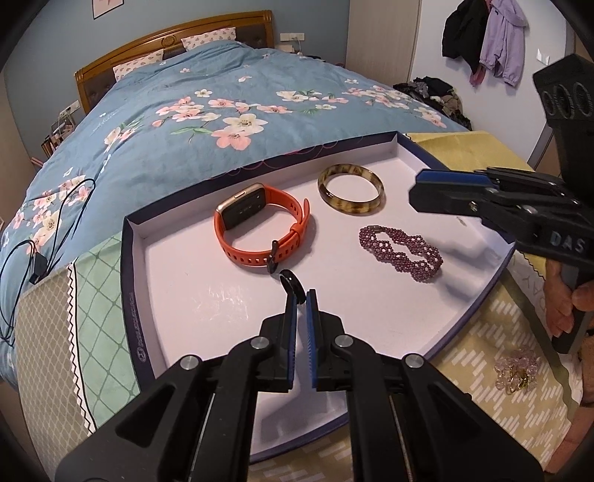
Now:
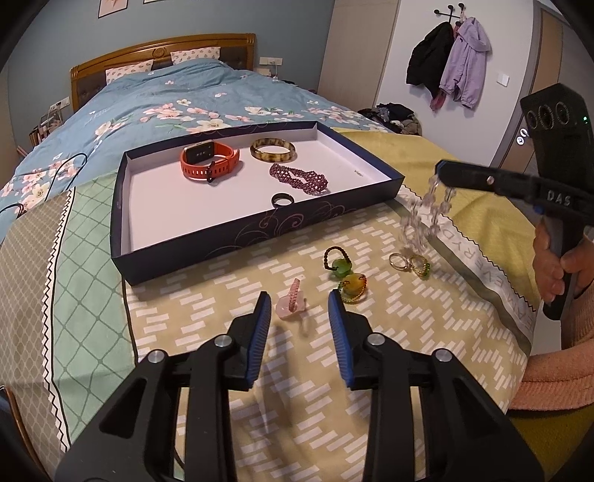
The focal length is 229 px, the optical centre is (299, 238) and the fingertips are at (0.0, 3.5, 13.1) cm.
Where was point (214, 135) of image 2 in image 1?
[260, 169]
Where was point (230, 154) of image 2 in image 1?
[297, 214]
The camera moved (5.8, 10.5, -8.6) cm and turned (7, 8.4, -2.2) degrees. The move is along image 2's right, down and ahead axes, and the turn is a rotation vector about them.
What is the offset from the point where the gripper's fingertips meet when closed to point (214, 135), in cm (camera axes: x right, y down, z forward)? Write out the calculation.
In image 1: (260, 169)
Lens distortion: too large to triangulate
Estimated depth ≈ 27.2 cm
Right of the camera ≈ -11.5 cm
Down from the camera ≈ -14.1 cm
Offset = (right, down, depth) - fingertips = (-11.5, -14.1, 27.2) - (0.0, 3.5, 13.1) = (-11.5, -17.6, 14.1) cm
Between the fingers? no
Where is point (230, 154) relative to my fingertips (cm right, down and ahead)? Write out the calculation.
In image 1: (297, 214)
Lens distortion: too large to triangulate
Estimated depth ≈ 25.7 cm
Right of the camera ≈ -8.4 cm
Down from the camera ≈ -10.3 cm
Offset = (right, down, depth) - fingertips = (-8.4, -10.3, 25.7) - (0.0, 3.5, 13.1) = (-8.4, -13.8, 12.6) cm
Between the fingers? no
